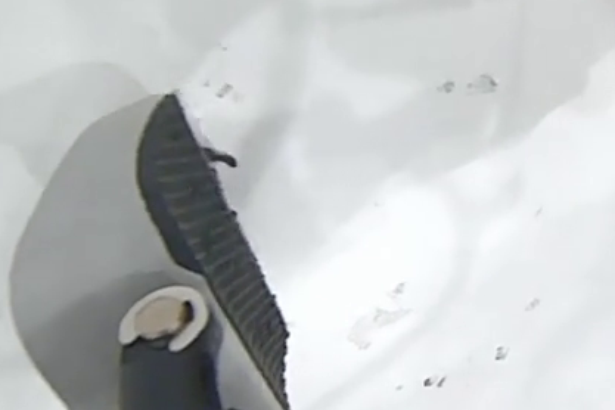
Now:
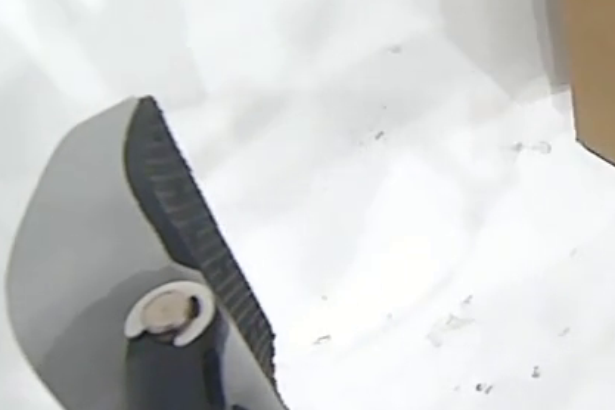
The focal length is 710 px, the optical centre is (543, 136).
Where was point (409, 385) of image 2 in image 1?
[333, 385]
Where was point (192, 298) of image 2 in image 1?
on the gripper
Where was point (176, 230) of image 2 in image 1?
on the gripper
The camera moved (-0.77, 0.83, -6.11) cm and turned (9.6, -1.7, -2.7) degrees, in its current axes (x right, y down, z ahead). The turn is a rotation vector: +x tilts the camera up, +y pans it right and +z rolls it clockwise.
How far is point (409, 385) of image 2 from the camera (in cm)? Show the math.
Match in image 1: (333, 385)
Lens distortion: small
With the camera's turn undone = (333, 385) rotated by (-9.6, 1.7, 2.7) degrees = (326, 515)
Shift in y = 515 - 385 = 130 px
Pixels from centre = 515 - 136 = 379 px
Depth = (focal length * move down - pixels from centre * move ahead) / shift = (710 * 0.83 - 379 * (-6.11)) / 130 = (589.3 - (-2315.69)) / 130 = 2904.99 / 130 = 22.3 cm
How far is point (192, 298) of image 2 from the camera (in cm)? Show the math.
Match in image 1: it moves with the camera, so can't triangulate
Depth by eye ~ 7.7 cm
